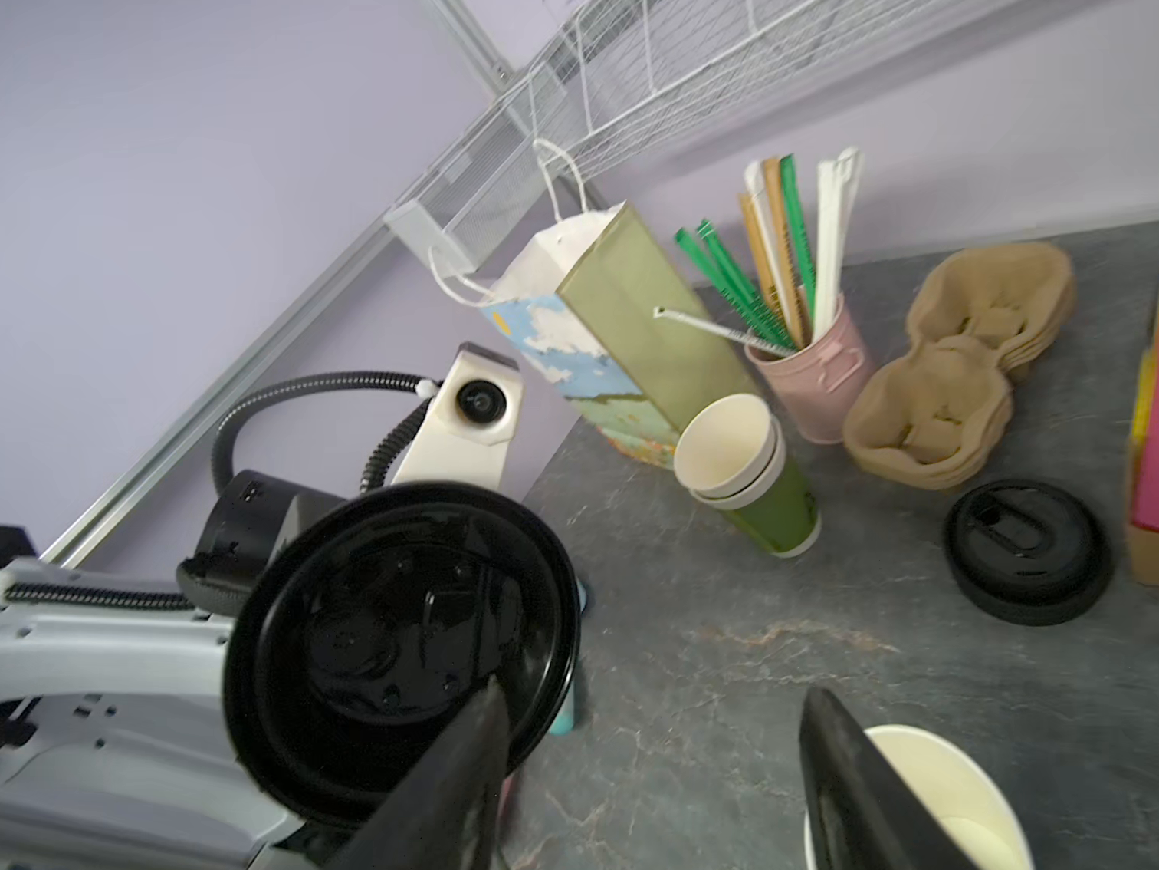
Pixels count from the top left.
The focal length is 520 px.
greater camera distance (the green cup at (x=732, y=446), the black lid at (x=1029, y=551)): the green cup
the green cup at (x=732, y=446) measured length: 14cm
width of the green cup at (x=732, y=446): 7cm
